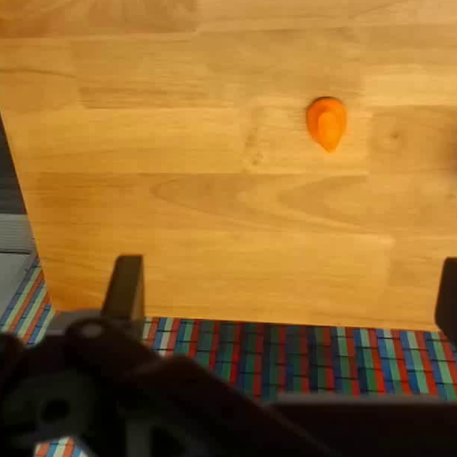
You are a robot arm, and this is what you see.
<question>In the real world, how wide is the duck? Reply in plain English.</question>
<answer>Roughly 3.9 cm.</answer>
